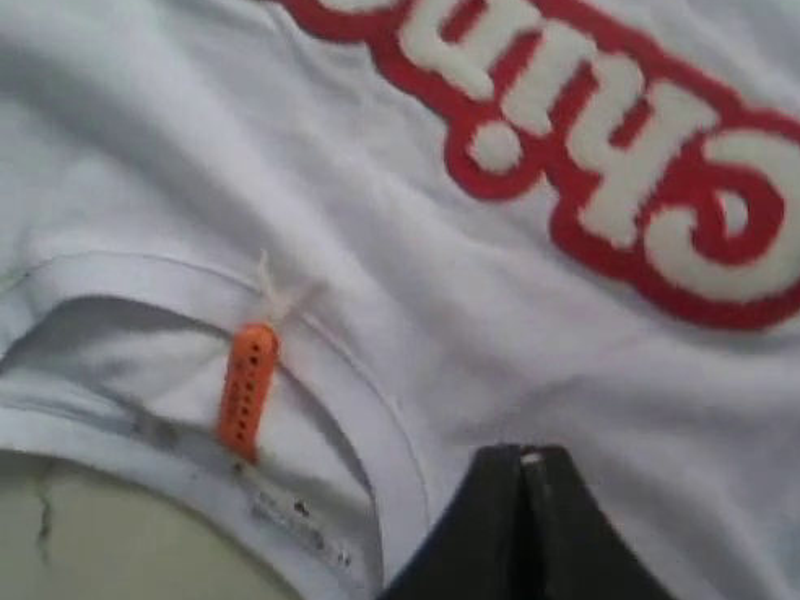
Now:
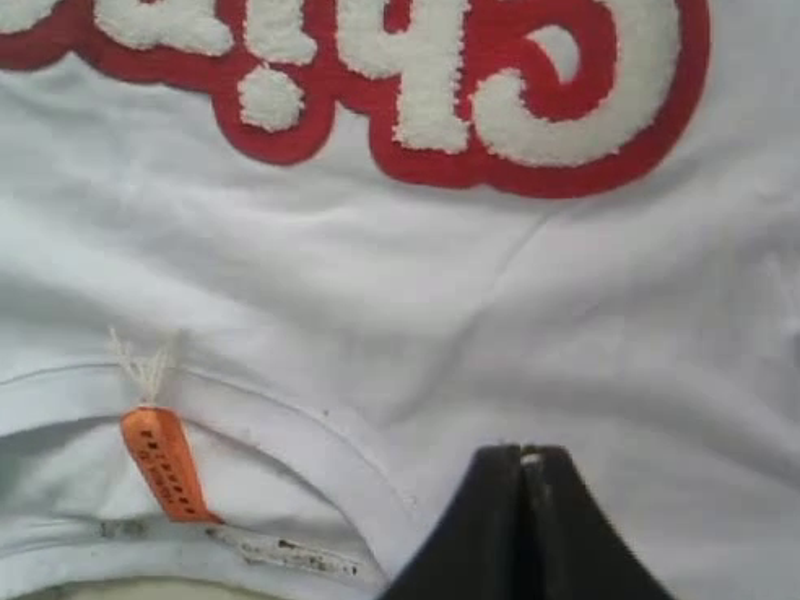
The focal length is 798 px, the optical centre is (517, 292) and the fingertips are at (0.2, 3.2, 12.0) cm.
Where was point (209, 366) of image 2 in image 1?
[325, 322]
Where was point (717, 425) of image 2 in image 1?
[731, 561]
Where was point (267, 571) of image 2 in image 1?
[267, 529]
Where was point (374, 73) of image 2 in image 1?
[585, 167]
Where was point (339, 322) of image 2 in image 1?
[454, 334]
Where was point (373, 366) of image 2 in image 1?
[462, 383]
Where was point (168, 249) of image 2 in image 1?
[345, 214]
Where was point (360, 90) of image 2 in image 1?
[568, 172]
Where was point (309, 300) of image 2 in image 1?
[439, 305]
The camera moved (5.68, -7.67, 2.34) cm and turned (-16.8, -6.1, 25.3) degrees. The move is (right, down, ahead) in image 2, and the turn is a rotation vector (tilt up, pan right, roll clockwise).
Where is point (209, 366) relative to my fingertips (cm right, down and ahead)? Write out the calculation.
In image 1: (325, 322)
Lens distortion: small
Without the rotation = (325, 322) rotated by (16.8, 6.1, -25.3) degrees = (388, 155)
Parallax in y = 155 − 366 = -211 px
Pixels from centre = 155 − 292 = -137 px
Depth = (focal length × move down − pixels from centre × move ahead) ÷ parallax = (798 × (-7.67) − (-137) × 2.34) ÷ (-211) = (-6120.66 − (-320.58)) ÷ (-211) = -5800.08 ÷ (-211) = 27.5 cm
Right of the camera = (x − centre x) × depth ÷ focal length = (209 − 517) × 27.5 ÷ 798 = -10.6 cm
Down from the camera = (y − centre y) × depth ÷ focal length = (366 − 292) × 27.5 ÷ 798 = 2.6 cm
From the fingertips = (right, down, depth) − fingertips = (-10.6, 2.6, 27.5) − (0.2, 3.2, 12.0) = (-10.8, -0.6, 15.5) cm
Is that point where the fingertips would close? no
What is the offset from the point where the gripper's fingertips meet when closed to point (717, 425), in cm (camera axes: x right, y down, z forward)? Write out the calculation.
In image 1: (731, 561)
Lens distortion: small
Without the rotation = (731, 561) rotated by (16.8, 6.1, -25.3) degrees = (859, 196)
Parallax in y = 196 − 425 = -229 px
Pixels from centre = 196 − 292 = -96 px
Depth = (focal length × move down − pixels from centre × move ahead) ÷ parallax = (798 × (-7.67) − (-96) × 2.34) ÷ (-229) = (-6120.66 − (-224.64)) ÷ (-229) = -5896.02 ÷ (-229) = 25.7 cm
Right of the camera = (x − centre x) × depth ÷ focal length = (717 − 517) × 25.7 ÷ 798 = 6.4 cm
Down from the camera = (y − centre y) × depth ÷ focal length = (425 − 292) × 25.7 ÷ 798 = 4.3 cm
From the fingertips = (right, down, depth) − fingertips = (6.4, 4.3, 25.7) − (0.2, 3.2, 12.0) = (6.2, 1.1, 13.7) cm
Is that point where the fingertips would close? no
